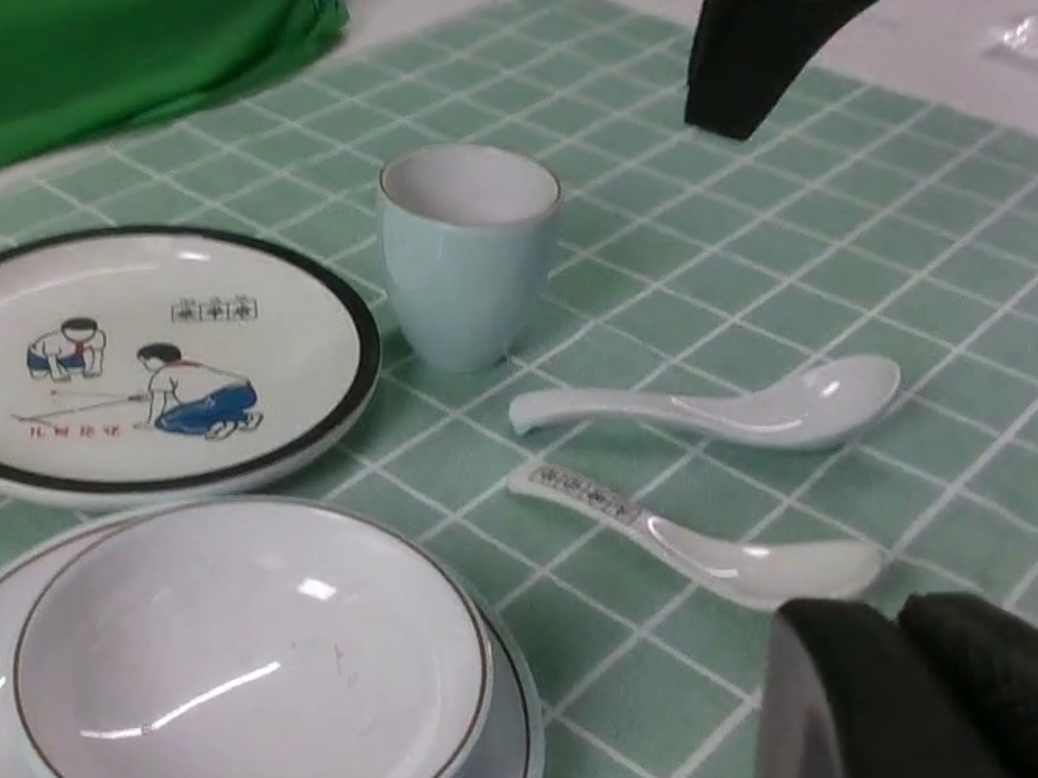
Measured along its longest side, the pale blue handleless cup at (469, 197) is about 3.7 inches.
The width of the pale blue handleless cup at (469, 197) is 2.6 inches.
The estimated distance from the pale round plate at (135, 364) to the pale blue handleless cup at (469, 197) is 6.1 inches.
